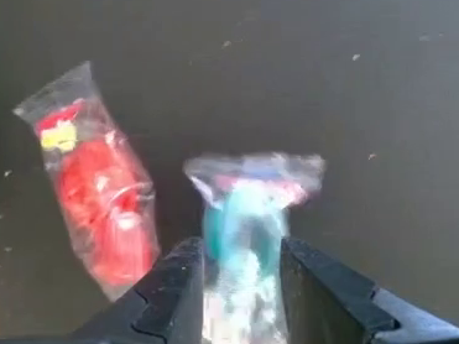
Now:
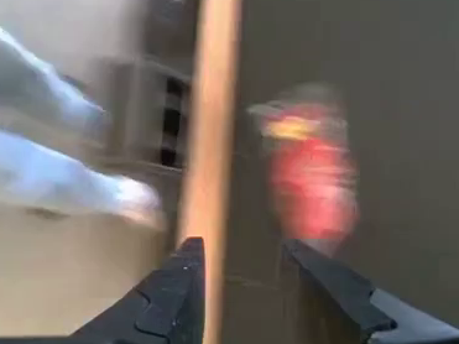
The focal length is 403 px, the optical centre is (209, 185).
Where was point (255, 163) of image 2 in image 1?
[24, 177]
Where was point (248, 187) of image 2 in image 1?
[20, 212]
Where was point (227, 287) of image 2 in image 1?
out of view
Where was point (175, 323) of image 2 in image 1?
on the gripper
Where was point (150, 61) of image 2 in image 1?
out of view
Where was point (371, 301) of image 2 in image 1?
on the gripper
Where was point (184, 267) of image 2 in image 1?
on the gripper
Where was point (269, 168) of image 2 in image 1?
[44, 182]
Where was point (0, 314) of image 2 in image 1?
out of view
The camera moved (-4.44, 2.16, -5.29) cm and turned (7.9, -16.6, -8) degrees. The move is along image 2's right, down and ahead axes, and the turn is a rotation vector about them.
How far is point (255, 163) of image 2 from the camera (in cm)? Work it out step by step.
Same point in image 1: (24, 177)
Lens distortion: small
With the camera's turn undone = (24, 177) rotated by (-7.9, 16.6, 8) degrees = (150, 215)
Parallax in x = 150 - 255 = -105 px
Pixels from centre = 150 - 209 = -59 px
Depth = (focal length × move right - pixels from centre × move ahead) / parallax = (403 × (-4.44) - (-59) × (-5.29)) / (-105) = (-1789.32 - 312.11) / (-105) = -2101.43 / (-105) = 20.0 cm
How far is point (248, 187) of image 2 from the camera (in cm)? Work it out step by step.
Same point in image 1: (20, 212)
Lens distortion: small
With the camera's turn undone = (20, 212) rotated by (-7.9, 16.6, 8) degrees = (141, 247)
Parallax in x = 141 - 248 = -107 px
Pixels from centre = 141 - 209 = -68 px
Depth = (focal length × move right - pixels from centre × move ahead) / parallax = (403 × (-4.44) - (-68) × (-5.29)) / (-107) = (-1789.32 - 359.72) / (-107) = -2149.04 / (-107) = 20.1 cm
